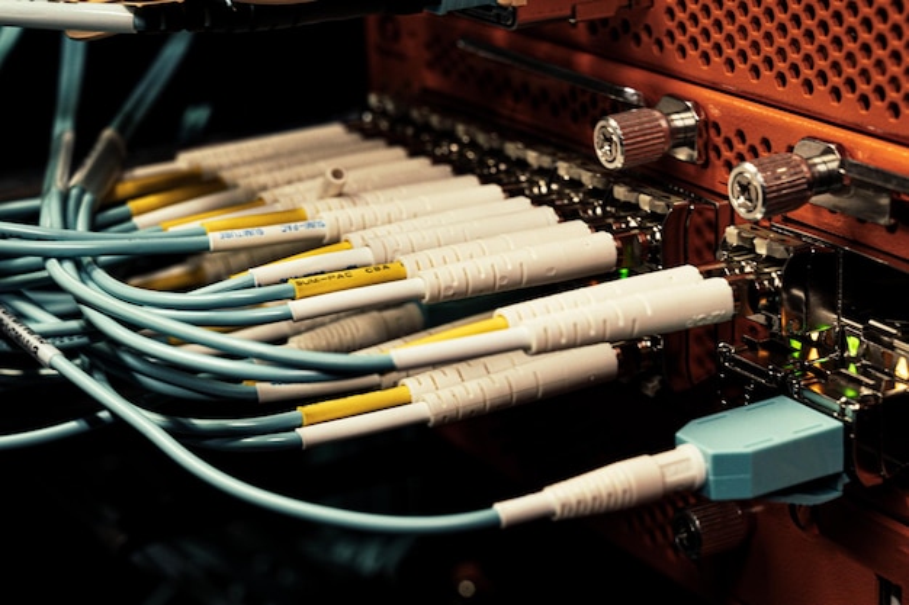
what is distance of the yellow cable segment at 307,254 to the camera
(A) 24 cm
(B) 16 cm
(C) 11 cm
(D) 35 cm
D
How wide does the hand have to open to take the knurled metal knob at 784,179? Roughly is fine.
1 cm
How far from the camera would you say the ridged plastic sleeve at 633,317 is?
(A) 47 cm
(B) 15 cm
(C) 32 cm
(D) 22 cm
C
